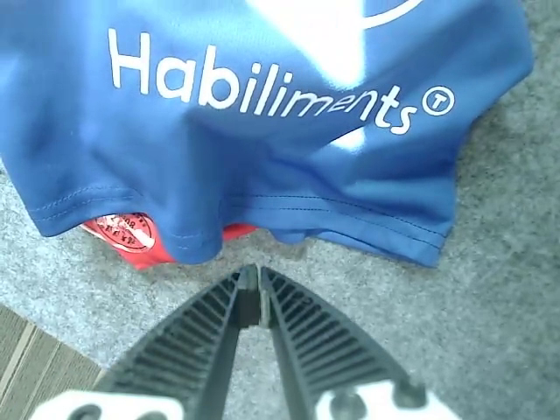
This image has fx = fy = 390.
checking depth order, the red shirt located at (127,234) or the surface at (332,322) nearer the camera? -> surface at (332,322)
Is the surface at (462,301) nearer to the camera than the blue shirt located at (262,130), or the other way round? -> blue shirt located at (262,130)
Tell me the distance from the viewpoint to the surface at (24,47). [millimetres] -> 157
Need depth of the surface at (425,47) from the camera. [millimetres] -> 152
